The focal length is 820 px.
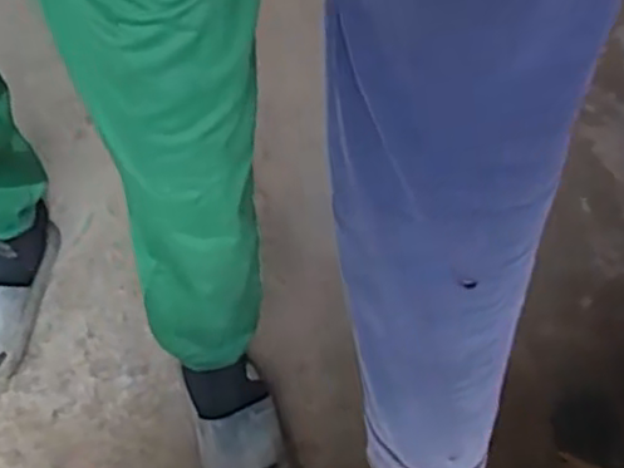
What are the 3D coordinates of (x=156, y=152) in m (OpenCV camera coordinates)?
(-0.121, -0.061, 0.655)

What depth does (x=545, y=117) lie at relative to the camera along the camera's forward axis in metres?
0.304

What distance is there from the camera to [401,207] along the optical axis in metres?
0.324

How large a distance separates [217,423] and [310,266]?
0.275 metres

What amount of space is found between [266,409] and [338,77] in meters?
0.833

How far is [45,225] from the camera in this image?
1.195 meters

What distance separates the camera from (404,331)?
360mm

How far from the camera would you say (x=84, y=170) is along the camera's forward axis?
1.281 meters

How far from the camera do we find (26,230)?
1.146 meters

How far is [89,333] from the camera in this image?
46.65 inches

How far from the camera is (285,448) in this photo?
43.82 inches

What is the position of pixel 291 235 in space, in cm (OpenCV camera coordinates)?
(-3.0, 0.6, 122.2)

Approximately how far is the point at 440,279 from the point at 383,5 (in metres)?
0.120

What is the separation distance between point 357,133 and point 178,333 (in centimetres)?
67.0

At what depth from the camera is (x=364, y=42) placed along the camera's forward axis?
0.917 ft

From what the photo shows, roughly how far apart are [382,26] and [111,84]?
405mm

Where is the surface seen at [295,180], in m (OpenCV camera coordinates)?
(-0.025, -0.074, 1.233)

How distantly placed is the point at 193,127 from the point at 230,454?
0.573m
